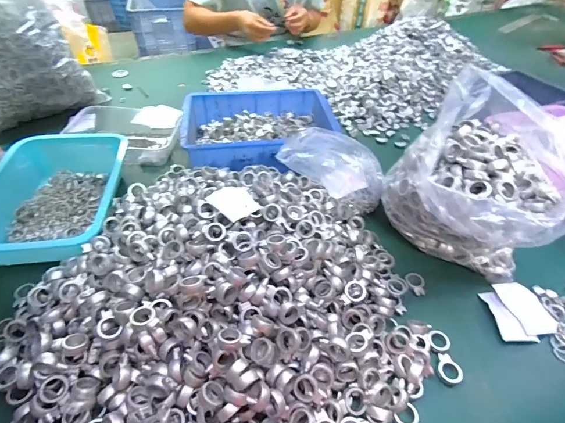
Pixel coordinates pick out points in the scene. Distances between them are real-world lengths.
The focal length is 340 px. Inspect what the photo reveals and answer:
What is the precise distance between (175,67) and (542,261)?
3.252 feet

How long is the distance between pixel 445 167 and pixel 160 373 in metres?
0.41

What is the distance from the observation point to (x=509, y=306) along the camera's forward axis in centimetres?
45.8

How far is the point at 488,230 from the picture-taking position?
395 mm

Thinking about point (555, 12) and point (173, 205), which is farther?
point (555, 12)

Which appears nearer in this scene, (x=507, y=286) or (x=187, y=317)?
(x=187, y=317)

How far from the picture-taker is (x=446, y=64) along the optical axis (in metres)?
0.94

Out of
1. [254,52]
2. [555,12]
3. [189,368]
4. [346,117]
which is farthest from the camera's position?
[555,12]

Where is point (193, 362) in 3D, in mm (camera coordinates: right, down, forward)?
(-94, 159, 353)

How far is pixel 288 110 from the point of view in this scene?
2.518 ft

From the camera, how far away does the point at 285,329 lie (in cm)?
38.0

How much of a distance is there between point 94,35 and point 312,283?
1688 millimetres

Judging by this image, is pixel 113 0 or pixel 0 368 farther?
pixel 113 0

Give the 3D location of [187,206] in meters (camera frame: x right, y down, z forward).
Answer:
(-0.134, -0.007, 0.470)

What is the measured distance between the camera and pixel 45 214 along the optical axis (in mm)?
545

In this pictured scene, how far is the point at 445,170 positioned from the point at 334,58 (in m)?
0.73

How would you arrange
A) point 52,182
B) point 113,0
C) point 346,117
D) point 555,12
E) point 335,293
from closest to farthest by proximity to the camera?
point 335,293 < point 52,182 < point 346,117 < point 555,12 < point 113,0

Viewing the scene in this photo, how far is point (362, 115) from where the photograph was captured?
0.82 meters

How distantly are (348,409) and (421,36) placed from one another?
3.176 feet

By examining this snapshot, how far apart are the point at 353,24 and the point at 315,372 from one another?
2.75 meters

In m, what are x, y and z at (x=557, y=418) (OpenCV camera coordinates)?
(0.303, 0.228, 0.375)

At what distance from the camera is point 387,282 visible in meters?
0.48

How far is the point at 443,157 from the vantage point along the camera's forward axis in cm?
43.7
